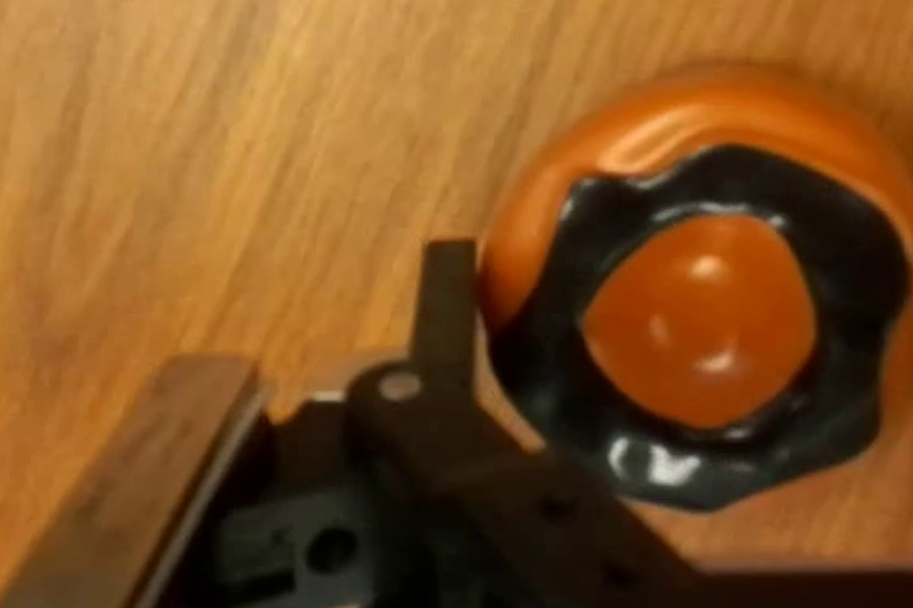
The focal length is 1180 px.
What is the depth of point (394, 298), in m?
0.187
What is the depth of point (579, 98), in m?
0.174
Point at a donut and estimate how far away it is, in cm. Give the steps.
Position in the image: (701, 319)
Edges: (633, 90), (781, 479)
Size in pixels = sqrt((781 - 633)**2 + (479 - 90)**2) = 416 px
True size ~ 5.4 cm
Depth = focal length * true size / size in pixels = 1180 * 5.4 / 416 = 15.3 cm
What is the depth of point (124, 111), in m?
0.189
